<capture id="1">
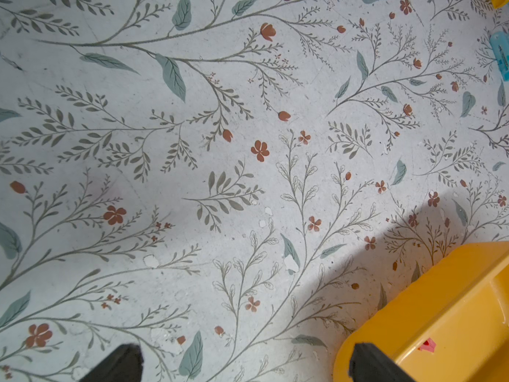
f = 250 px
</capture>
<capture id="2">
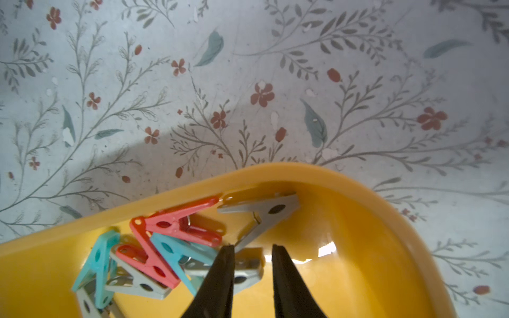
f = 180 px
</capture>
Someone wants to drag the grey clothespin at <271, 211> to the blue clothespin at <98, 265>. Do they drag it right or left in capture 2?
left

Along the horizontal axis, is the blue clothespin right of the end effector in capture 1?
yes

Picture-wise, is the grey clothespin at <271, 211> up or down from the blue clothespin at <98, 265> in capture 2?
up

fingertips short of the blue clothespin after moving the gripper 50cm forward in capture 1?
no

